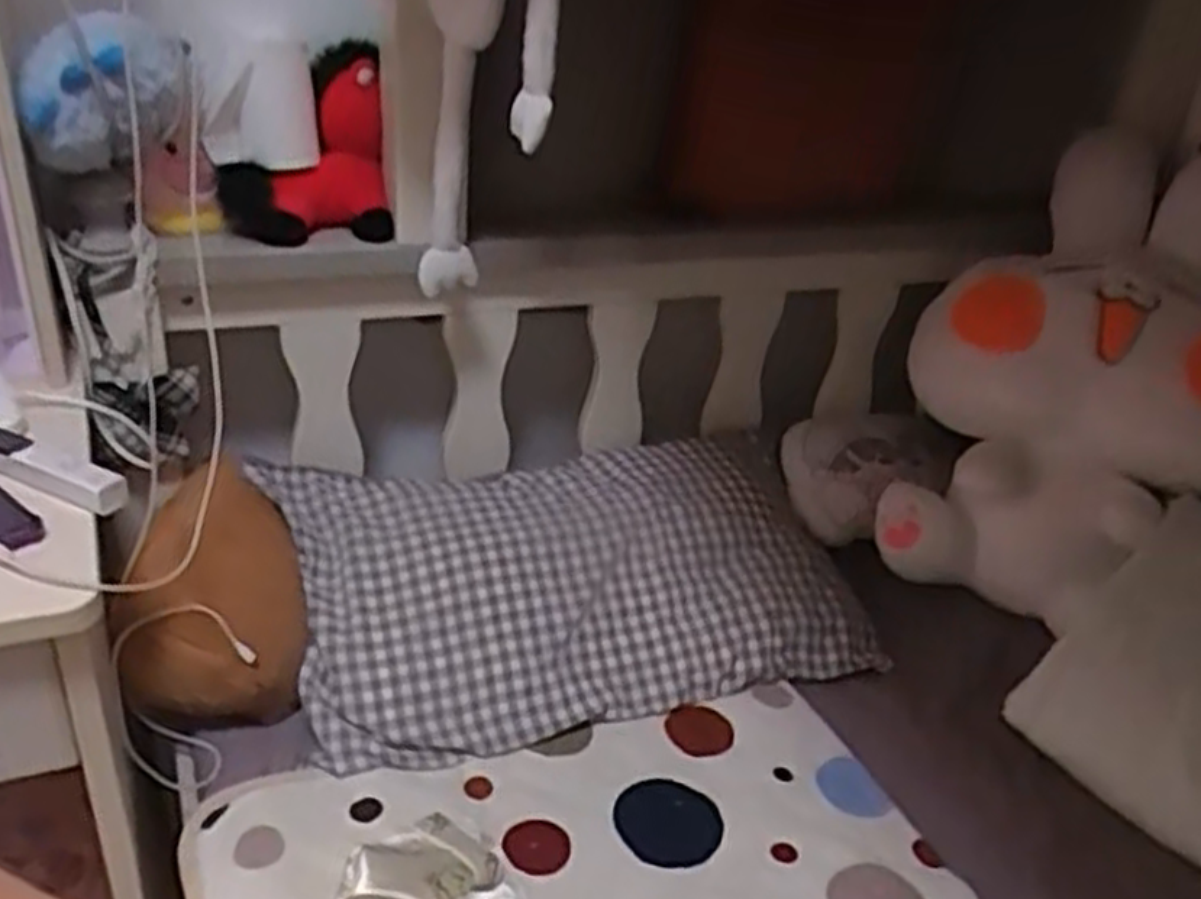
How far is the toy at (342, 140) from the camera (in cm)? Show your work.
Opposite edges: (362, 40), (362, 241)
Physical size ~ 22.0 cm
Apparent size = 241 - 40 = 201 px
Focal length ~ 1070 px
Distance = focal length * physical size / apparent size = 1070 * 22.0 / 201 = 117.1 cm
